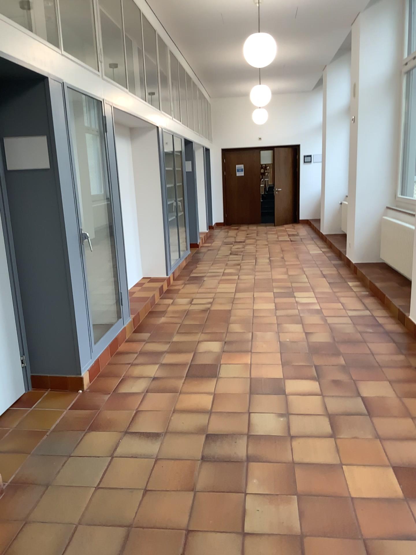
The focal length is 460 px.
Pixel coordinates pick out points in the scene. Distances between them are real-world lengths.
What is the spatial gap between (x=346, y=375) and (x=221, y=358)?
3.34ft

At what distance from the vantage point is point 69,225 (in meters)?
3.17

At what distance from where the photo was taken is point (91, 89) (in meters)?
3.65

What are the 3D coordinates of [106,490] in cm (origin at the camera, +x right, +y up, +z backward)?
(-50, -108, -228)

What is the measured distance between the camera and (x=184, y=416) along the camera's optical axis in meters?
2.94

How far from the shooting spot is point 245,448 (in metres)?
2.56

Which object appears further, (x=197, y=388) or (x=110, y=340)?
(x=110, y=340)

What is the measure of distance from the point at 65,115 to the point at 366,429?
290 centimetres

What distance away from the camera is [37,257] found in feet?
10.5

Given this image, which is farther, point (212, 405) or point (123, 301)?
point (123, 301)

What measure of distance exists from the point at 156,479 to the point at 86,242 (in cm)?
223

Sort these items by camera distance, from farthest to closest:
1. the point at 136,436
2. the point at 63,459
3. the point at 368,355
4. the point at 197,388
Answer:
1. the point at 368,355
2. the point at 197,388
3. the point at 136,436
4. the point at 63,459

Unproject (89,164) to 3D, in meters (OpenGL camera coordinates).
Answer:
(-1.08, 0.97, -4.21)

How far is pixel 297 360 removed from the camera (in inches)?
147

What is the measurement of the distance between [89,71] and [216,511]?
3242mm

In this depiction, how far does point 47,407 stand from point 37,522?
1090mm

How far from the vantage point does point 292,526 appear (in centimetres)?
201

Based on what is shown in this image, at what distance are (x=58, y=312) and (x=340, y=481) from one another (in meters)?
2.15

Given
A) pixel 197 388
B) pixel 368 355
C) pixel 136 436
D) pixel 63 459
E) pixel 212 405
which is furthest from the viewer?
pixel 368 355

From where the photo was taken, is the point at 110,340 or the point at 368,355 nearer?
the point at 368,355

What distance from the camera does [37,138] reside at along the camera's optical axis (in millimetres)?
3033

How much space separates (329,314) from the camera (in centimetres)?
478

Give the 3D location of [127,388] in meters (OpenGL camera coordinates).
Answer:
(-0.58, -0.85, -3.36)
